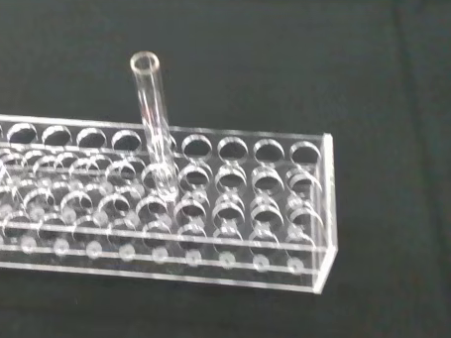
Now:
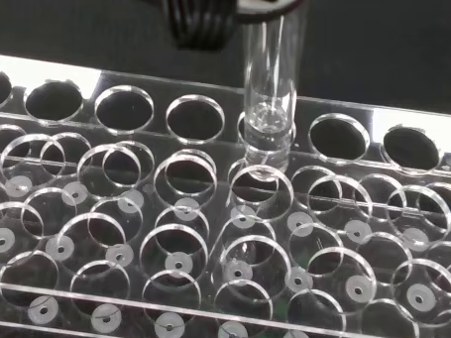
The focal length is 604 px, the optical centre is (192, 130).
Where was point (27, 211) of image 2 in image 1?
[47, 199]
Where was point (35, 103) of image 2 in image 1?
[49, 140]
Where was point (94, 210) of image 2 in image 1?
[83, 195]
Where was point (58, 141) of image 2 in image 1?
[60, 159]
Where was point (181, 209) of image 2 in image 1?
[131, 189]
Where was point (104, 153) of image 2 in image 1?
[86, 163]
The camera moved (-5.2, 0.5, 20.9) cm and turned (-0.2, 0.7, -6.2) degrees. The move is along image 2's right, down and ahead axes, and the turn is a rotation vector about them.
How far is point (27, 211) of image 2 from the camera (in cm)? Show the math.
Same point in image 1: (47, 199)
Lens distortion: small
Without the rotation = (47, 199) rotated by (0.2, -0.7, 6.2) degrees = (33, 181)
Parallax in y = 181 - 211 = -30 px
Pixels from centre = 181 - 130 = 51 px
Depth = (focal length * move down - pixels from centre * move ahead) / parallax = (604 * 0.5 - 51 * 20.9) / (-30) = (302 - 1065.9) / (-30) = -763.9 / (-30) = 25.5 cm
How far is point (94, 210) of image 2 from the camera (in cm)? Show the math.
Same point in image 1: (83, 195)
Lens distortion: small
Without the rotation = (83, 195) rotated by (0.2, -0.7, 6.2) degrees = (69, 180)
Parallax in y = 180 - 210 = -30 px
Pixels from centre = 180 - 130 = 50 px
Depth = (focal length * move down - pixels from centre * move ahead) / parallax = (604 * 0.5 - 50 * 20.9) / (-30) = (302 - 1045) / (-30) = -743 / (-30) = 24.8 cm
